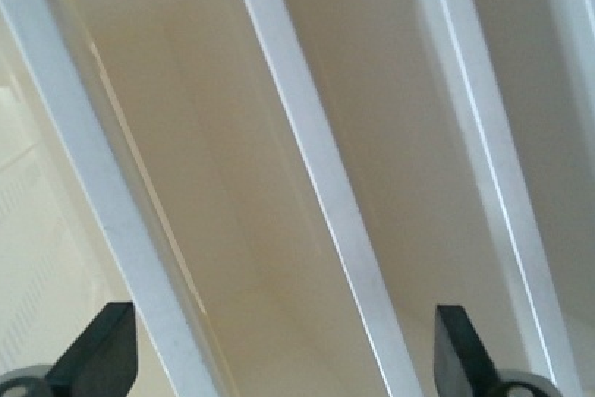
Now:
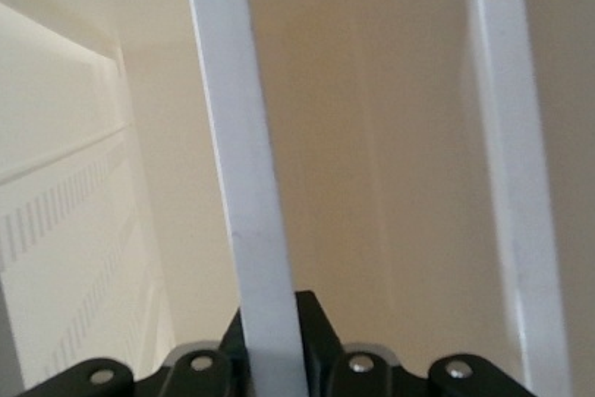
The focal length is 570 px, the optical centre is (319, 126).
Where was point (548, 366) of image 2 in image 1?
[362, 269]
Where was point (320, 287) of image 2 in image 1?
[246, 248]
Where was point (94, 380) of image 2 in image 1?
on the gripper
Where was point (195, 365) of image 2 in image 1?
on the gripper
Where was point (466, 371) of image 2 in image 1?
on the gripper
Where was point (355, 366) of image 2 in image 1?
on the gripper
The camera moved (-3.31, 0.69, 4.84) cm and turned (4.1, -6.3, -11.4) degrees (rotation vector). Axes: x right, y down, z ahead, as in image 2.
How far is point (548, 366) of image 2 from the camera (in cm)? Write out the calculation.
Same point in image 1: (362, 269)
Lens distortion: small
Corrected for the turn = (362, 269) rotated by (-4.1, 6.3, 11.4) degrees = (393, 327)
Parallax in x = 393 - 548 = -155 px
Pixels from centre = 393 - 319 = 74 px
Depth = (focal length * move right - pixels from centre * move ahead) / parallax = (570 * (-3.31) - 74 * 4.84) / (-155) = (-1886.7 - 358.16) / (-155) = -2244.86 / (-155) = 14.5 cm
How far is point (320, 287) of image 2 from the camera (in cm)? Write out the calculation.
Same point in image 1: (246, 248)
Lens distortion: small
Corrected for the turn = (246, 248) rotated by (-4.1, 6.3, 11.4) degrees = (281, 279)
Parallax in x = 281 - 320 = -39 px
Pixels from centre = 281 - 319 = -38 px
Depth = (focal length * move right - pixels from centre * move ahead) / parallax = (570 * (-3.31) - (-38) * 4.84) / (-39) = (-1886.7 - (-183.92)) / (-39) = -1702.78 / (-39) = 43.7 cm
